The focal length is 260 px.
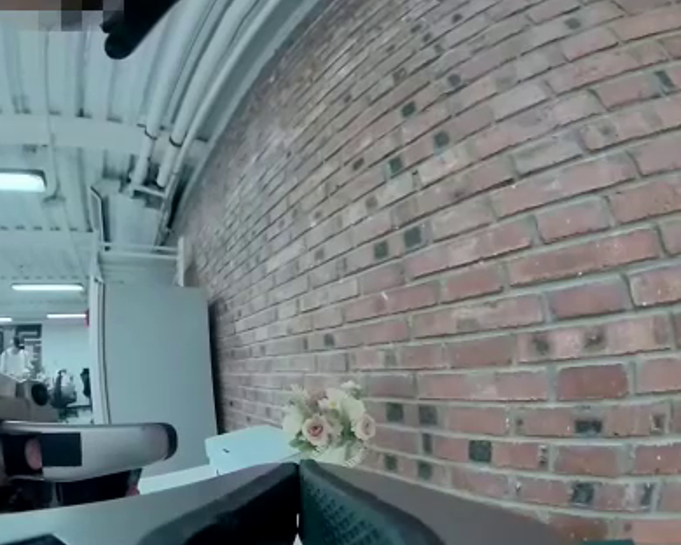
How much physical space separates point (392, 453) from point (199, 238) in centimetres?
173.9

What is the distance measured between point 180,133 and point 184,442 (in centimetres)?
183.9

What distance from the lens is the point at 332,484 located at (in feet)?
0.238

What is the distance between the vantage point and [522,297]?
1.323 ft

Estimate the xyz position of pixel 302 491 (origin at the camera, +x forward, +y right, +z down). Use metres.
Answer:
(0.081, -0.012, 0.085)

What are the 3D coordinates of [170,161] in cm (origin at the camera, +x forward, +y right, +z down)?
(166.1, -118.3, -85.8)

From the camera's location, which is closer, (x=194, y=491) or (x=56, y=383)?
(x=194, y=491)

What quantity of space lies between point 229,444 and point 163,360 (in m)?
0.637

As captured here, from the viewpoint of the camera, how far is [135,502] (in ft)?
0.138

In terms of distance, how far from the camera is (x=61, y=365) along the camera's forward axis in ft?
8.574

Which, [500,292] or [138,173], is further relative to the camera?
[138,173]

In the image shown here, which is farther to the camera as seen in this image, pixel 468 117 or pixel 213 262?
pixel 213 262

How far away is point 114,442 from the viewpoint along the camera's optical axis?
0.096m

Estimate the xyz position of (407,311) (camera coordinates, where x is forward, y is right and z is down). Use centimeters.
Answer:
(55.1, 14.2, 7.9)

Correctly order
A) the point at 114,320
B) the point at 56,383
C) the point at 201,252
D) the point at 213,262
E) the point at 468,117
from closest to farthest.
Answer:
the point at 468,117 → the point at 114,320 → the point at 213,262 → the point at 201,252 → the point at 56,383

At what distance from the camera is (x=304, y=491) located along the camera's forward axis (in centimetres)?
8.0

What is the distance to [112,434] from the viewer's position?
98 mm

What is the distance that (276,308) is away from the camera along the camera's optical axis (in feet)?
2.945

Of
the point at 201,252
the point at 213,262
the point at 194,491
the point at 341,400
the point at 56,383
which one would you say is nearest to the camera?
the point at 194,491

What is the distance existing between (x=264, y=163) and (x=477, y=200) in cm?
89.8

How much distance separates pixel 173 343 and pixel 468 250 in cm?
123.7

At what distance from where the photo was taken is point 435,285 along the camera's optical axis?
0.517 metres

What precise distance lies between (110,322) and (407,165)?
1.264 meters
